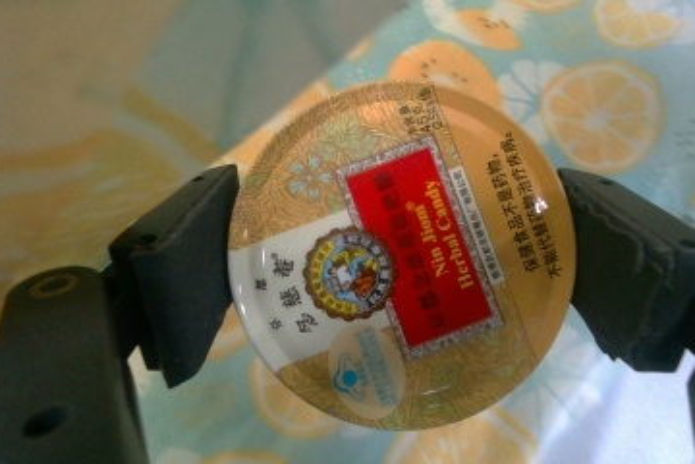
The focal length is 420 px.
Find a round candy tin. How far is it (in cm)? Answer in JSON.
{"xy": [402, 232], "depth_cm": 7.8}
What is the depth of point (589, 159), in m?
0.170
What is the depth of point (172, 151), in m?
0.148
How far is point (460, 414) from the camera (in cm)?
8.0
